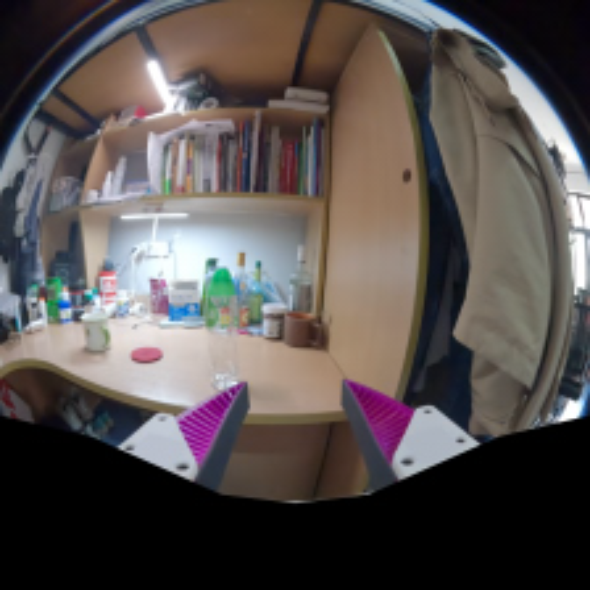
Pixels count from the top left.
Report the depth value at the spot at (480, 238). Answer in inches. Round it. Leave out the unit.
7

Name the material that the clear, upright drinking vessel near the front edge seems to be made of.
Clear glass or plastic.

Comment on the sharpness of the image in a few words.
Slightly blurry and low resolution.

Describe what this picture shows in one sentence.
A fisheye view of a cluttered wooden desk with bottles, cups and a shelf of books above it, with coats hanging at the right and two gripper fingers in the foreground.

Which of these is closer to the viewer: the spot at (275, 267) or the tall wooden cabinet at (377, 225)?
tall wooden cabinet at (377, 225)

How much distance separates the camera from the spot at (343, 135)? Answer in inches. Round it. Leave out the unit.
22

